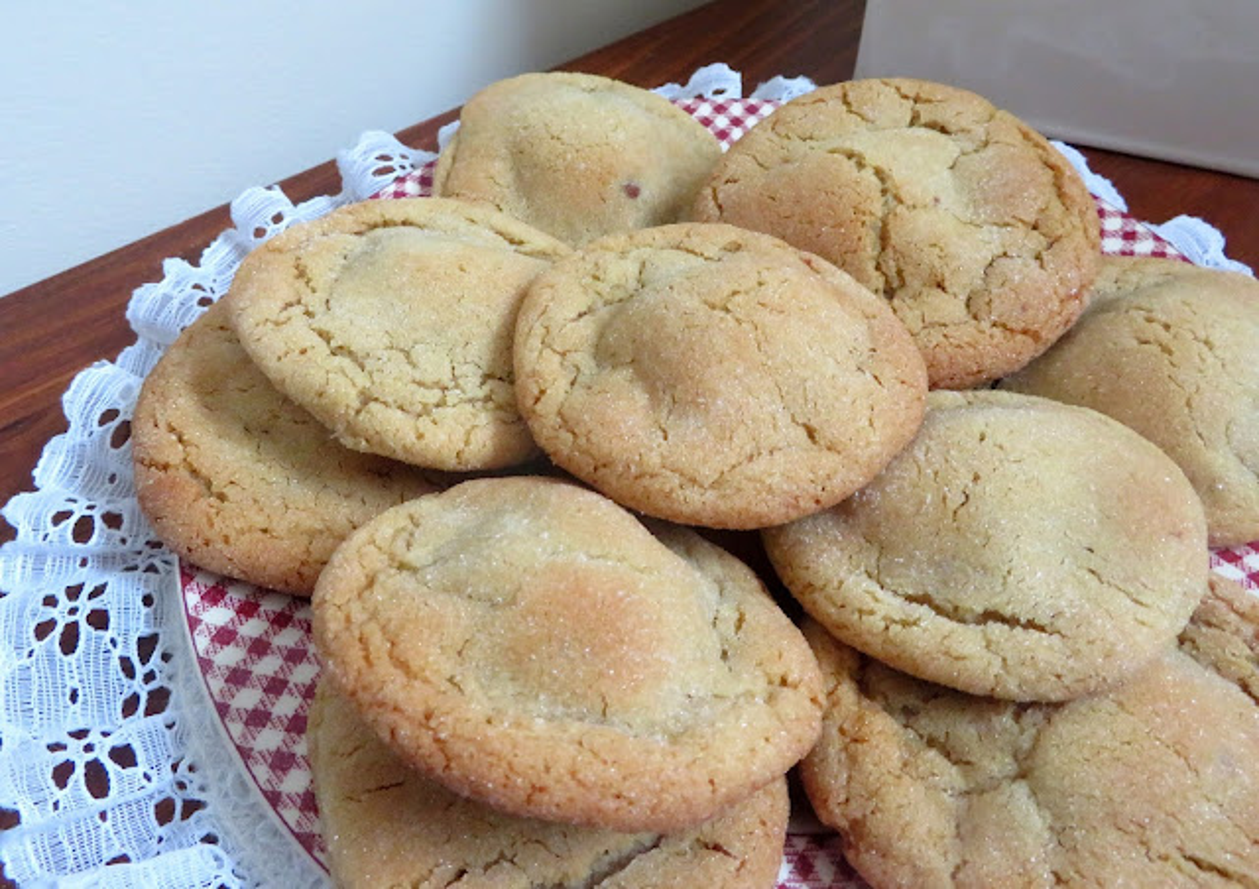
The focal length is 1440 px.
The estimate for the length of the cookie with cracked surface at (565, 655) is 83 mm.
